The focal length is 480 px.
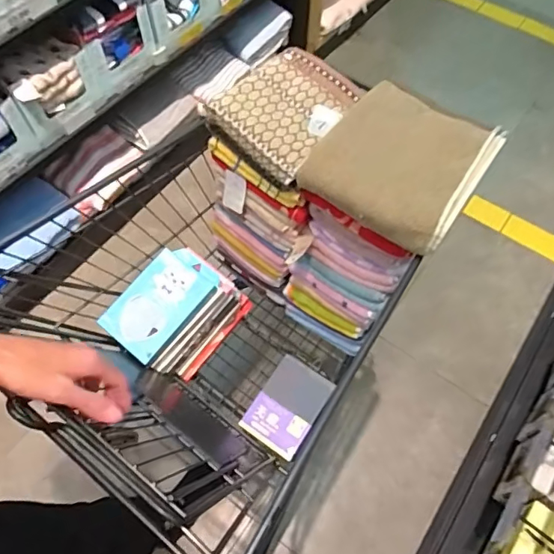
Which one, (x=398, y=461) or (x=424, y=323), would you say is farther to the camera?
(x=424, y=323)

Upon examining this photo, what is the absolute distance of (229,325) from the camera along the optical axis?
3.159 ft

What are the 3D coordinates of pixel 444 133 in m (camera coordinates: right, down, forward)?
(0.241, -0.207, 0.690)

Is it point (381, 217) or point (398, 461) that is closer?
point (381, 217)

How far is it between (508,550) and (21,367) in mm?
859

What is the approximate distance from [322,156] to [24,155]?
2.692ft

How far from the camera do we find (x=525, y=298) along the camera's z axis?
60.40 inches

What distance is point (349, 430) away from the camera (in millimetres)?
1291

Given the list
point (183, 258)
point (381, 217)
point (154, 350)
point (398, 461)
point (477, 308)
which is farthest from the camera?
point (477, 308)

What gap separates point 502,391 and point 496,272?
0.423m

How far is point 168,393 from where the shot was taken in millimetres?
887

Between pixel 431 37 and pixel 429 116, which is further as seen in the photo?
pixel 431 37

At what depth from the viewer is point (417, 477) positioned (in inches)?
49.23

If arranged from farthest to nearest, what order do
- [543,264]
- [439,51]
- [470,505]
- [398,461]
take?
[439,51]
[543,264]
[398,461]
[470,505]

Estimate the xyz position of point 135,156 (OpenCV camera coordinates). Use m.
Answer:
(-0.437, -0.374, 1.480)

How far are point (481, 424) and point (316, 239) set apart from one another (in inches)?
32.69

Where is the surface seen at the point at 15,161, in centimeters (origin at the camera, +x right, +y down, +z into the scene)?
(-60.6, -26.8, 110.9)

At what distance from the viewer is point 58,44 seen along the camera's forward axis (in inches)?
43.40

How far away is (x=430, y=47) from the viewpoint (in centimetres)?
214.6

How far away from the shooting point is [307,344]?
964mm

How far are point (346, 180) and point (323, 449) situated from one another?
2.902ft

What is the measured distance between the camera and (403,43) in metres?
2.199

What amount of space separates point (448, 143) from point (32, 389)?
599 millimetres
